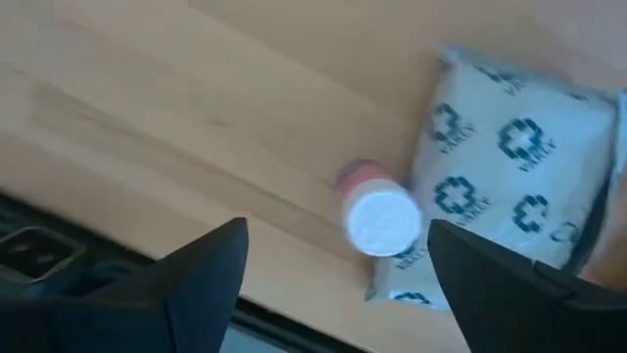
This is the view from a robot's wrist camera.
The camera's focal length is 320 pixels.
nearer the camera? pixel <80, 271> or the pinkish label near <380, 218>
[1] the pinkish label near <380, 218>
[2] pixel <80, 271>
[1] the pinkish label near <380, 218>

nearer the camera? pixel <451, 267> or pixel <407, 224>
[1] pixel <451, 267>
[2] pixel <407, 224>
[1] pixel <451, 267>

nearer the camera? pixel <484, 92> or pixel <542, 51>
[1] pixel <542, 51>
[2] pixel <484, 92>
[2] pixel <484, 92>

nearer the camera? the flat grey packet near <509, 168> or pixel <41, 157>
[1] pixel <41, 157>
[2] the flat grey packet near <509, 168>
[2] the flat grey packet near <509, 168>

